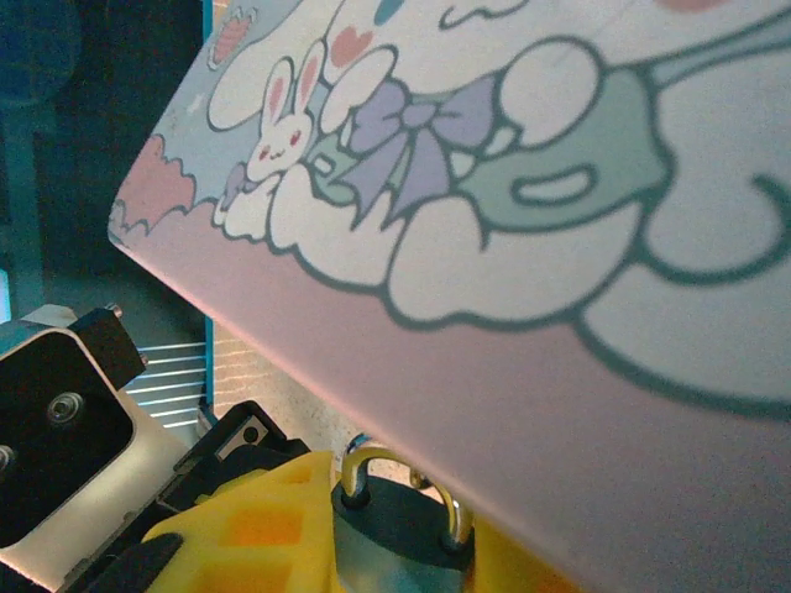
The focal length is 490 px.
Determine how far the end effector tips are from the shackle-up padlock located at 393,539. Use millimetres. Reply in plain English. The fingertips are 25 millimetres from the shackle-up padlock located at 393,539.
